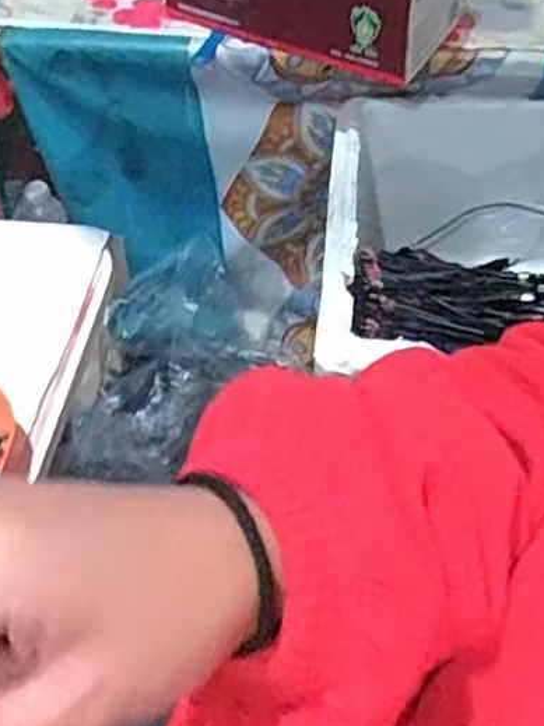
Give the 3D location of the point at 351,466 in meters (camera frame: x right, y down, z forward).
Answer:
(0.025, 0.031, 0.280)

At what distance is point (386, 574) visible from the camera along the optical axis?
27.2 centimetres

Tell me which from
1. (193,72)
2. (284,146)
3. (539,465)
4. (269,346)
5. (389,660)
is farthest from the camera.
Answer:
(269,346)

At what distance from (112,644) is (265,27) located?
0.631 meters

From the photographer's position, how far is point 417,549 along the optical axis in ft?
0.915

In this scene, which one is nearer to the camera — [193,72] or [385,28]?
[385,28]

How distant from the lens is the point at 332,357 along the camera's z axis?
65.6 cm

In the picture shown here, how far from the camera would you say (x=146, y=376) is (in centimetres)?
91.6

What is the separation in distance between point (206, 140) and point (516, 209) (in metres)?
0.330

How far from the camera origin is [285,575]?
274mm

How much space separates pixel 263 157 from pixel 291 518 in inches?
26.43

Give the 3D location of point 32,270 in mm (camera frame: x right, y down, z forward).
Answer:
(-165, -64, 604)

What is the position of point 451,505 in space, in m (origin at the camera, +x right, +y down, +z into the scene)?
(0.058, 0.046, 0.299)

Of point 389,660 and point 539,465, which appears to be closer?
point 389,660

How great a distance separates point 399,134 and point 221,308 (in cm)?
25.8

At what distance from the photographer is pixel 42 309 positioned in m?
0.582

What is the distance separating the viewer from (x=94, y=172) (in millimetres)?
898

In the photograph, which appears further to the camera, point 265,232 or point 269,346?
point 269,346

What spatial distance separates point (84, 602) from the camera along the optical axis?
23.8cm

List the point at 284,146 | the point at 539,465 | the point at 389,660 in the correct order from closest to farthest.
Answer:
the point at 389,660 → the point at 539,465 → the point at 284,146

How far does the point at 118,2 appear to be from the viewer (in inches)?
32.30

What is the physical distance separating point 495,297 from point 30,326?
0.358 meters

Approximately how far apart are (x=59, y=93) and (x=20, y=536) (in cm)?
67.2
